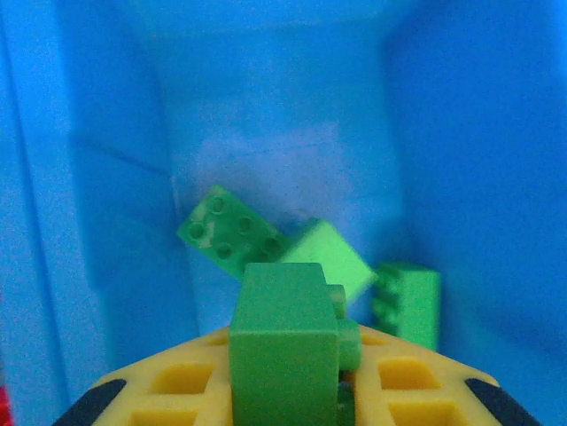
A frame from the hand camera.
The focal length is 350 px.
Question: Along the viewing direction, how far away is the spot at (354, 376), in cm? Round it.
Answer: 7

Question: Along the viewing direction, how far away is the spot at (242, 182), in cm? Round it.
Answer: 19

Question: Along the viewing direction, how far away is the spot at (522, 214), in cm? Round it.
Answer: 13

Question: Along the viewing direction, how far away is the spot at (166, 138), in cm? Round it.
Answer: 18

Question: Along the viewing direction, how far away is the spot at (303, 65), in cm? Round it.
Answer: 19

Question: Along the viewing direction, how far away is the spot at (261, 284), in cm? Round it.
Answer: 8

